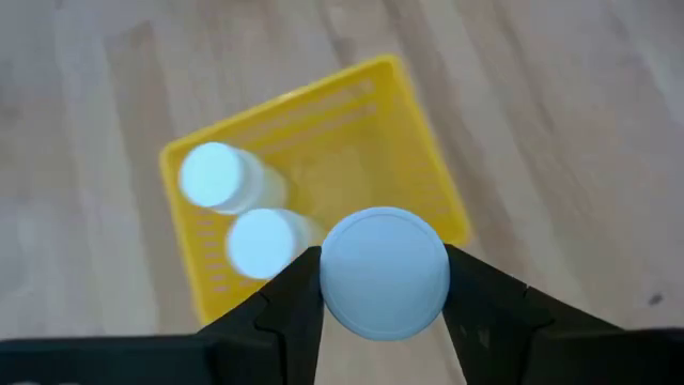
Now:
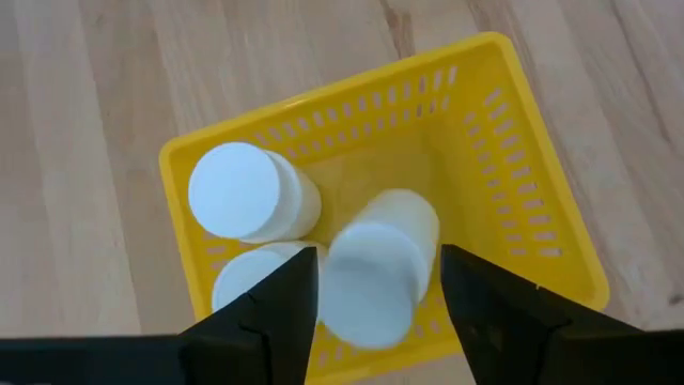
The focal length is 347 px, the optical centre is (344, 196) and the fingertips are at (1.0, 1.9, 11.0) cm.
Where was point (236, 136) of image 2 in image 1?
[212, 138]
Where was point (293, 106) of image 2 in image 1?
[251, 114]
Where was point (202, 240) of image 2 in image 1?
[194, 214]
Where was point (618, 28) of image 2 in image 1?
[509, 47]
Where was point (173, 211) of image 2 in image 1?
[171, 193]
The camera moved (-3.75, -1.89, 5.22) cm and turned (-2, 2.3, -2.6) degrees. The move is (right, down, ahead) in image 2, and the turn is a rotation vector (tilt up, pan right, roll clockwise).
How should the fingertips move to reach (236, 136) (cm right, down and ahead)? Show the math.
Same point in image 1: (212, 138)
Lens distortion: small
Without the rotation = (212, 138) rotated by (2, -2.3, 2.6) degrees = (198, 118)
Shift in x = 198 - 236 = -38 px
Pixels from centre = 198 - 344 = -146 px
Depth = (focal length * move right - pixels from centre * move ahead) / shift = (347 * (-3.75) - (-146) * 5.22) / (-38) = (-1301.25 - (-762.12)) / (-38) = -539.13 / (-38) = 14.2 cm
Right of the camera = (x - centre x) * depth / focal length = (236 - 344) * 14.2 / 347 = -4.4 cm
Down from the camera = (y - centre y) * depth / focal length = (136 - 196) * 14.2 / 347 = -2.5 cm
From the fingertips = (right, down, depth) - fingertips = (-4.4, -2.5, 14.2) - (1.0, 1.9, 11.0) = (-5.4, -4.4, 3.2) cm
Between the fingers? no
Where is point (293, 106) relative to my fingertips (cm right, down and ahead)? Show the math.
Same point in image 1: (251, 114)
Lens distortion: small
Without the rotation = (251, 114) rotated by (2, -2.3, 2.6) degrees = (239, 96)
Shift in x = 239 - 293 = -54 px
Pixels from centre = 239 - 344 = -105 px
Depth = (focal length * move right - pixels from centre * move ahead) / shift = (347 * (-3.75) - (-105) * 5.22) / (-54) = (-1301.25 - (-548.1)) / (-54) = -753.15 / (-54) = 13.9 cm
Right of the camera = (x - centre x) * depth / focal length = (293 - 344) * 13.9 / 347 = -2.0 cm
Down from the camera = (y - centre y) * depth / focal length = (106 - 196) * 13.9 / 347 = -3.6 cm
From the fingertips = (right, down, depth) - fingertips = (-2.0, -3.6, 13.9) - (1.0, 1.9, 11.0) = (-3.0, -5.5, 2.9) cm
Between the fingers? no
